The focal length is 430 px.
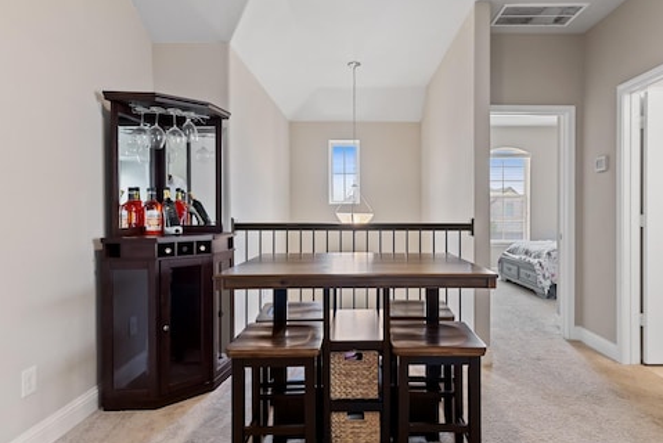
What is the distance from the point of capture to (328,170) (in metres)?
7.07

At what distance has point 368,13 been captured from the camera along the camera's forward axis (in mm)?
3540

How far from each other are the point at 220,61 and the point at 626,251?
3466 mm

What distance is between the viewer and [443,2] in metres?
3.26

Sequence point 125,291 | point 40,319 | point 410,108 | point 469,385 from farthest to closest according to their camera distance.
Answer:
point 410,108 > point 125,291 > point 40,319 > point 469,385

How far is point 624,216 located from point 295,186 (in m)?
4.93

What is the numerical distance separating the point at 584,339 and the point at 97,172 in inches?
160

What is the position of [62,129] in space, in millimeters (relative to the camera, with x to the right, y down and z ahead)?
(-1446, -501, 2419)

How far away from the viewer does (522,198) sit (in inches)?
324

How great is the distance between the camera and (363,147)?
703cm

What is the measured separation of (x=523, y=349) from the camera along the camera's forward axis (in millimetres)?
3567

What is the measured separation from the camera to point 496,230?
830cm

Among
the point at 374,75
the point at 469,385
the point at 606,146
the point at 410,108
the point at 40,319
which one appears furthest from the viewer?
the point at 410,108

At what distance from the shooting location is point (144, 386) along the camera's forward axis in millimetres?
2657

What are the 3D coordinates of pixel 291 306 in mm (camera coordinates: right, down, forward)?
(-226, 495, 2514)

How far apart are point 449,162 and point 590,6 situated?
5.98 ft

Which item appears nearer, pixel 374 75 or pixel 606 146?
pixel 606 146

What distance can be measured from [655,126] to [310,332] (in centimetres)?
305

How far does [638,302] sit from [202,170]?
350cm

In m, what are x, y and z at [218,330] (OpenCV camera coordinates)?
(-0.75, 0.73, 2.95)

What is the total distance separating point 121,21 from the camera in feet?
9.56

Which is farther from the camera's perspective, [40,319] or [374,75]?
[374,75]
